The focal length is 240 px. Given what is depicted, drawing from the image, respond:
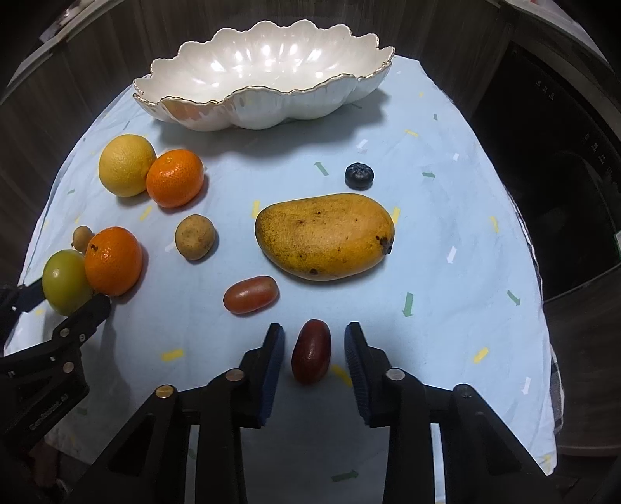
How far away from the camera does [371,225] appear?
11.5cm

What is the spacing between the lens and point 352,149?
0.598 feet

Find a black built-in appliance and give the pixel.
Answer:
[563,217]

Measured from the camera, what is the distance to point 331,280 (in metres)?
0.139

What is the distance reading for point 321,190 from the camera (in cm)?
16.5

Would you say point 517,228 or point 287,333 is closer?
point 287,333

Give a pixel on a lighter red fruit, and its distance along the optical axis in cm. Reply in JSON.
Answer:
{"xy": [251, 294], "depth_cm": 12.1}

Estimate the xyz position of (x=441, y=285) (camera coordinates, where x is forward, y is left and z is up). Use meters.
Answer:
(0.139, -0.083, -0.011)

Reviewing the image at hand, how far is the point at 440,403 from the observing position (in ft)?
0.217

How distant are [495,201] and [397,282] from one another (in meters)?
0.137

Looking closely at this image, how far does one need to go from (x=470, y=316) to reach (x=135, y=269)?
221 mm

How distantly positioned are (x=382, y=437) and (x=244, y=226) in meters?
0.154

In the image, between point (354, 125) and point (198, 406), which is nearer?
point (198, 406)

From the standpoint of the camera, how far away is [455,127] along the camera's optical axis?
20.3 cm

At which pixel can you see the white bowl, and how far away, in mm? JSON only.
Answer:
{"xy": [252, 113], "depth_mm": 139}

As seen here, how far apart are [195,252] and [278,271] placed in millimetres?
52

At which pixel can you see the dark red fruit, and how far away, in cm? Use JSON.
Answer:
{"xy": [311, 351], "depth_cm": 11.0}

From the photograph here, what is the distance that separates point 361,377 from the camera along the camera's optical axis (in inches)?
3.25

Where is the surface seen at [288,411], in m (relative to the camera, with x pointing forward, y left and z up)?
(0.110, 0.014, -0.076)

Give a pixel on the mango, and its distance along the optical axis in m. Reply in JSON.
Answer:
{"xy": [325, 235], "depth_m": 0.114}

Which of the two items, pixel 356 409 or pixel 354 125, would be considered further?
pixel 354 125

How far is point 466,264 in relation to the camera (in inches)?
5.71
